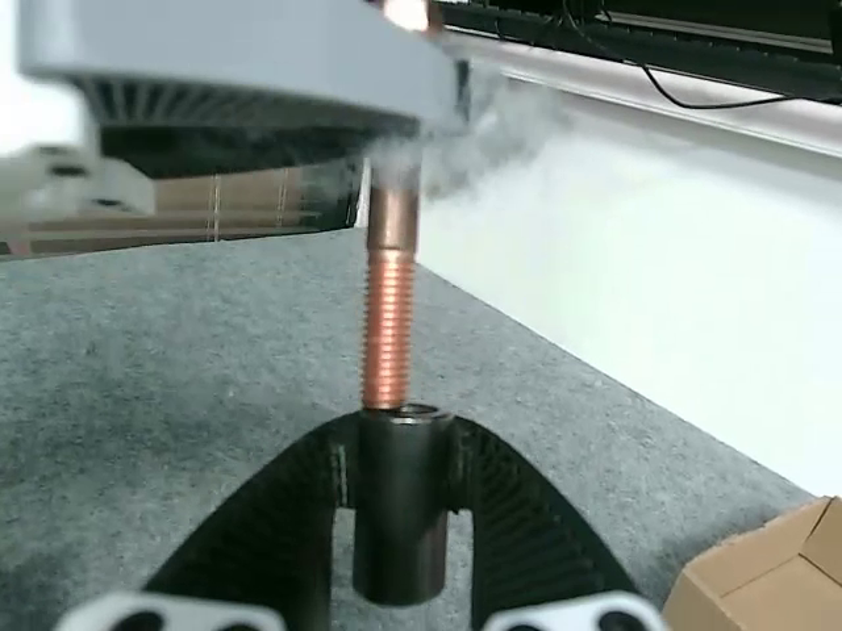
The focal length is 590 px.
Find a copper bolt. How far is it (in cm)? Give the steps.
Pixel: (392, 207)
Opposite edges: (382, 409), (395, 189)
Span in pixels = √((395 - 382)² + (409 - 189)²) = 220 px
Actual span ≈ 4.6 cm
Distance from the camera = focal length · actual span / span in pixels = 590 · 4.6 / 220 = 12.3 cm
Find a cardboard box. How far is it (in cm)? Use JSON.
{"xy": [772, 579], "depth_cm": 36.3}
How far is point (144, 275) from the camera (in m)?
0.59
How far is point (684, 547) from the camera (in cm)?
38.0
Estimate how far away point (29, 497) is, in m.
0.32
